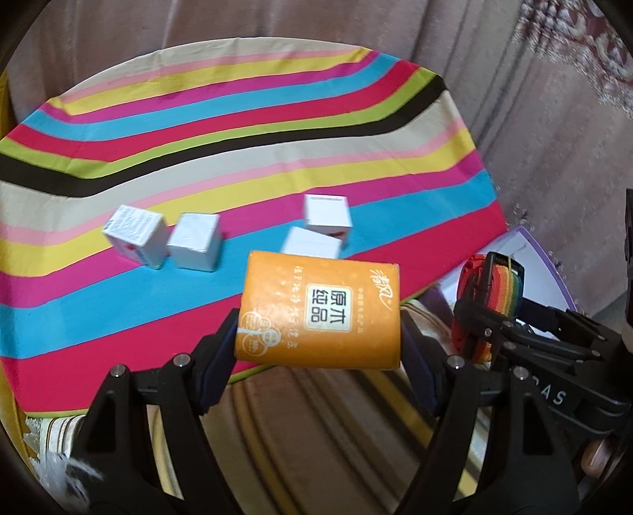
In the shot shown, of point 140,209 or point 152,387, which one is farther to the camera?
point 140,209

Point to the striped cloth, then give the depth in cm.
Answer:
[237,139], 35.8 cm

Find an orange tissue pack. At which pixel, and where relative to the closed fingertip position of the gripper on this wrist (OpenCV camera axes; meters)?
(321,313), offset (0.001, -0.008, -0.032)

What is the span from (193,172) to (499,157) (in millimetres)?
1067

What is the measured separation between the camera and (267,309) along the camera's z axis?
3.81 inches

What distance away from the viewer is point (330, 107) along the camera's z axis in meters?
0.467

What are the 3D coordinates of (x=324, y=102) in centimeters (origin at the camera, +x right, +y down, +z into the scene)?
(0.9, -32.0, 47.1)

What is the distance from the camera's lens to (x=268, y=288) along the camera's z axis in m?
0.101

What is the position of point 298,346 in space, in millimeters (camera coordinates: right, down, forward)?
(-9, 39, 92)

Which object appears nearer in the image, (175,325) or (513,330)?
(513,330)

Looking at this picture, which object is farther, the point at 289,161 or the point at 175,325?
the point at 289,161

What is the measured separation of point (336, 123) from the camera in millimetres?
443

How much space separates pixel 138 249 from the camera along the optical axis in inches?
6.99

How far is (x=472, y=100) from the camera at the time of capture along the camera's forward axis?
681mm

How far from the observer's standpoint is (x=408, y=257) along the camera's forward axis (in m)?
0.263

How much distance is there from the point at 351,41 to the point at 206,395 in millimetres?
761

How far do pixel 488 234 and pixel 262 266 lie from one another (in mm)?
367

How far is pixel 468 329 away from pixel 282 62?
62.2cm

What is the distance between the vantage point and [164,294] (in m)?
0.190
